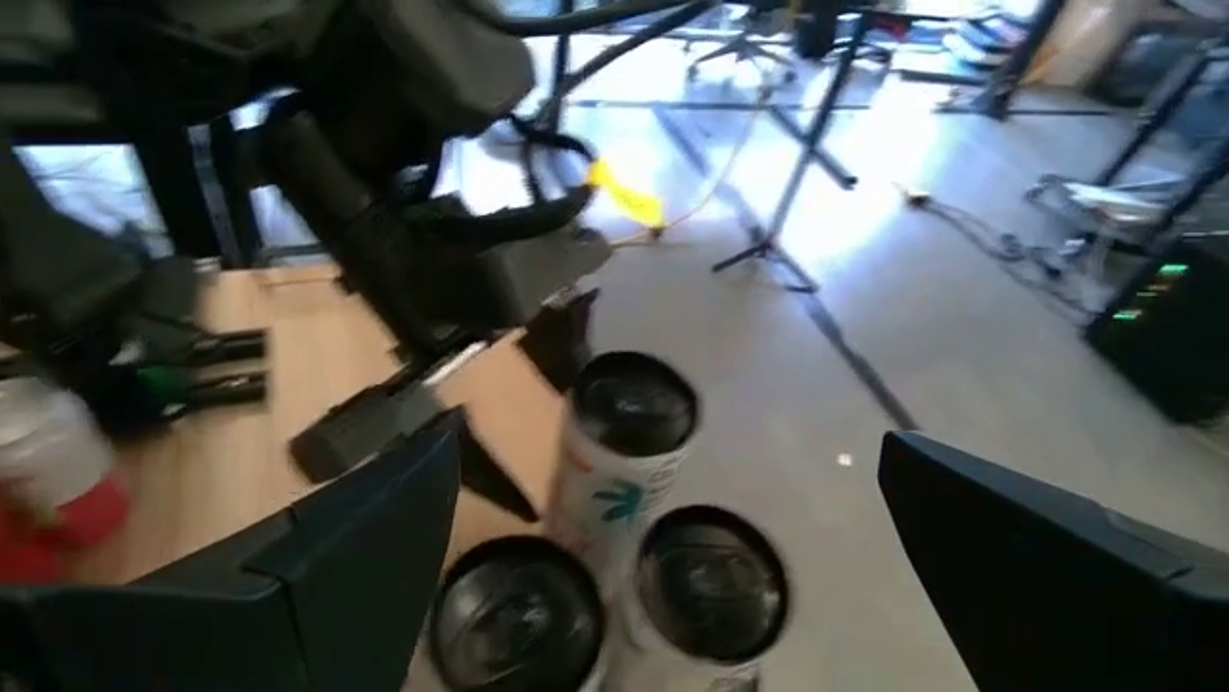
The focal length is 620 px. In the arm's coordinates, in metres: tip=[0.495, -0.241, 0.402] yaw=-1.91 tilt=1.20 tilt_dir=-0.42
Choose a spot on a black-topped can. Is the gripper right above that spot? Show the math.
Black-topped can: pixel (519, 616)
Spot straight below the gripper: (596, 669)
Gap right in the picture ≈ -0.024 m
Gap up in the picture ≈ 0.013 m
Picture right, in the arm's axes = (cos(yaw), sin(yaw)) = (cos(-1.91), sin(-1.91)) = (-0.333, -0.943)
Picture up, in the arm's axes = (-sin(yaw), cos(yaw)) = (0.943, -0.333)
Move = gap right × picture right + gap up × picture up = -0.024 × (-0.333, -0.943) + 0.013 × (0.943, -0.333) = (0.020, 0.018) m
Goal = tip + move = (0.495, -0.241) + (0.020, 0.018) = (0.515, -0.223) m
Distance to move = √(0.020² + 0.018²) = 0.027 m
Lined up (within 0.02 m)? 0.027 ≥ 0.02, so no
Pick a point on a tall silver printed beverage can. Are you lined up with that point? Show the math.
Tall silver printed beverage can: pixel (634, 402)
Spot straight below the gripper: (596, 669)
Gap right in the picture ≈ 0.011 m
Gap up in the picture ≈ 0.099 m
Picture right, in the arm's axes = (cos(yaw), sin(yaw)) = (cos(-1.91), sin(-1.91)) = (-0.333, -0.943)
Picture up, in the arm's axes = (-sin(yaw), cos(yaw)) = (0.943, -0.333)
Move = gap right × picture right + gap up × picture up = 0.011 × (-0.333, -0.943) + 0.099 × (0.943, -0.333) = (0.090, -0.043) m
Goal = tip + move = (0.495, -0.241) + (0.090, -0.043) = (0.585, -0.284) m
Distance to move = √(0.090² + (-0.043)²) = 0.100 m
Lined up (within 0.02 m)? 0.100 ≥ 0.02, so no
